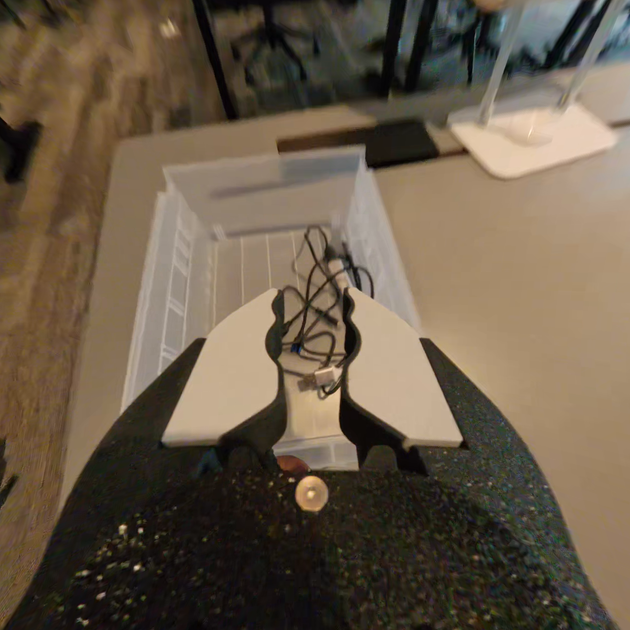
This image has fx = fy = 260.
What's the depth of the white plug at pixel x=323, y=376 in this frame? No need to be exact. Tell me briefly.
The estimated depth of the white plug at pixel x=323, y=376 from the camera is 26 cm.
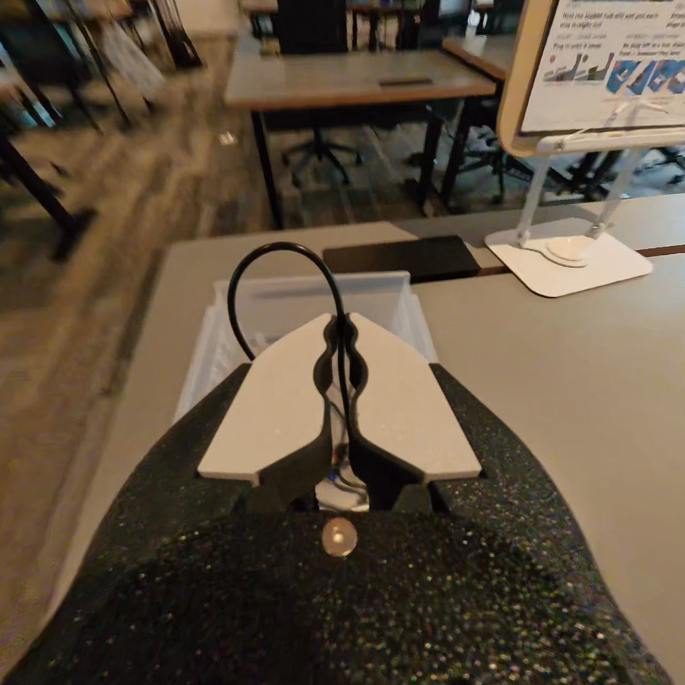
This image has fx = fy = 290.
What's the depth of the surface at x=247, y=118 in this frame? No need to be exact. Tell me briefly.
The estimated depth of the surface at x=247, y=118 from the camera is 309 cm.
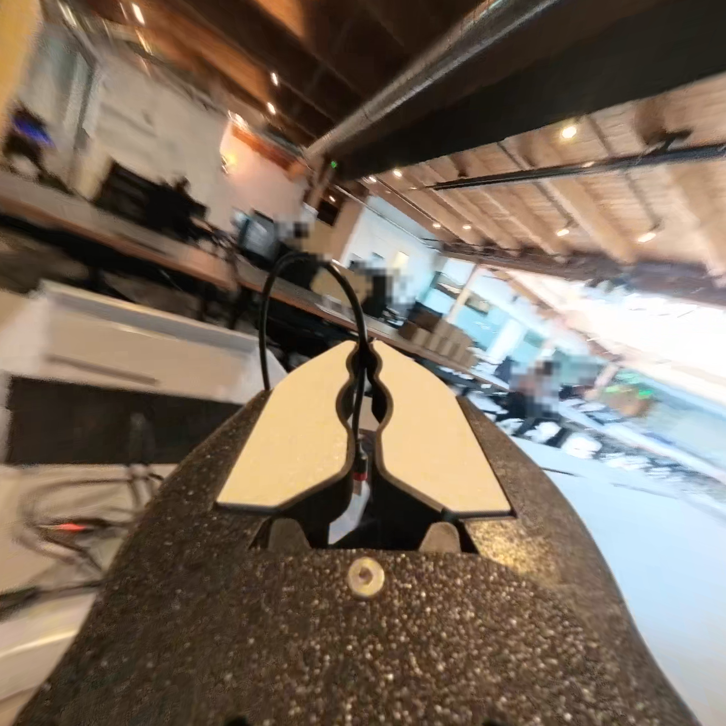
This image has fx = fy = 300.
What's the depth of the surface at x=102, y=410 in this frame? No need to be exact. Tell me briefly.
The estimated depth of the surface at x=102, y=410 from the camera is 23 cm.
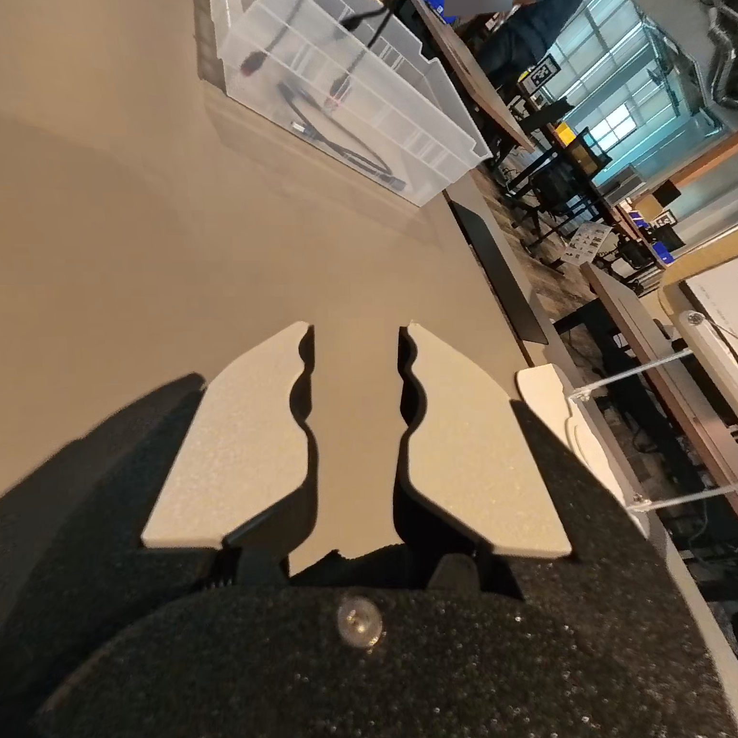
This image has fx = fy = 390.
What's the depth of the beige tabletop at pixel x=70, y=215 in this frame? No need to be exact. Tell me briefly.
The estimated depth of the beige tabletop at pixel x=70, y=215 from the camera is 19 cm.
